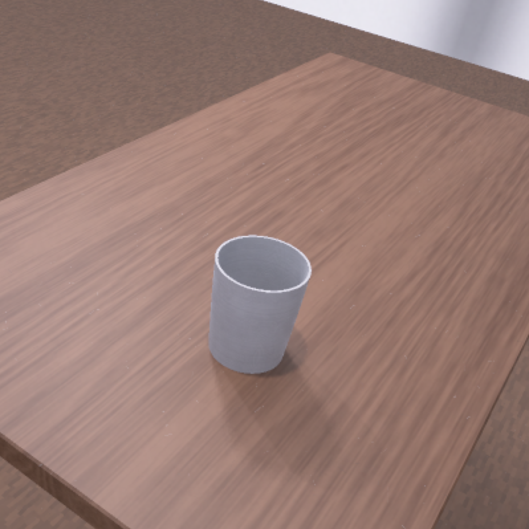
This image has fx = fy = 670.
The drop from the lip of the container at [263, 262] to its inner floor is 0.094m.
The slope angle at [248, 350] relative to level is 86 degrees.
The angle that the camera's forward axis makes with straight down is 56 degrees.
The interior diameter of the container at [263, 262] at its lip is 0.077m.
